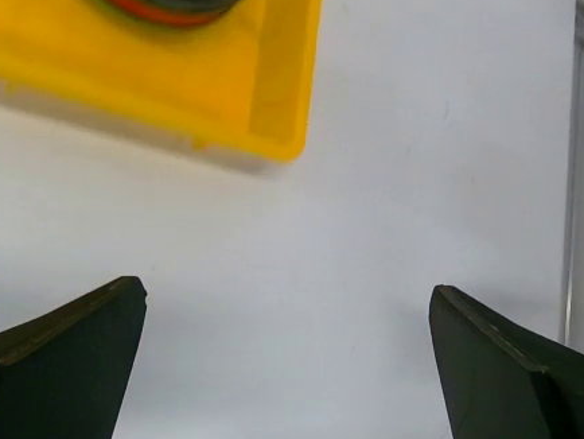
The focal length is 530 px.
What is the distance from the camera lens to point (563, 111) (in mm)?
760

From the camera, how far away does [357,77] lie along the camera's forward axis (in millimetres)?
506

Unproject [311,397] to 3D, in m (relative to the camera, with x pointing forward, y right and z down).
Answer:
(0.456, 0.017, 0.155)

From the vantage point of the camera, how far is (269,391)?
1.412 feet

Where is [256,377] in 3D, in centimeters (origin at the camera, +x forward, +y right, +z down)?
(42.3, -2.8, 12.7)

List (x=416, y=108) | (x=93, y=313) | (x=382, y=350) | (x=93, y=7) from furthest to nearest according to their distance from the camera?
(x=416, y=108) → (x=382, y=350) → (x=93, y=7) → (x=93, y=313)

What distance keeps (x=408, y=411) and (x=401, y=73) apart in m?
0.347

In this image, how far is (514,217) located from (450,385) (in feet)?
1.969

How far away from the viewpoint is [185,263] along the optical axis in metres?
0.389

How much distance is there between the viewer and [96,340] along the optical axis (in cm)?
11.9

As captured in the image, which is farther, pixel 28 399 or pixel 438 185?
pixel 438 185

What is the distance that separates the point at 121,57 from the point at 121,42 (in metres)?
0.010

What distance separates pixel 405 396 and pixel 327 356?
119mm

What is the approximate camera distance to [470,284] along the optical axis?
605mm

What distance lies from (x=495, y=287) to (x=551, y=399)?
604mm

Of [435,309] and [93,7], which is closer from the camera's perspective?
[435,309]

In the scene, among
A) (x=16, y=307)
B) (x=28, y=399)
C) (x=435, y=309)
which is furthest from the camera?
(x=16, y=307)

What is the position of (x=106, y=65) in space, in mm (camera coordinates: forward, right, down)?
(359, -124, -103)

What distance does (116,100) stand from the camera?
11.93 inches

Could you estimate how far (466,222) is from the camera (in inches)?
23.77

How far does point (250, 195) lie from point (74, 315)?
0.317 metres

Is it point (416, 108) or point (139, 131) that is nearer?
point (139, 131)

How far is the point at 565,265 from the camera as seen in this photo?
771 millimetres
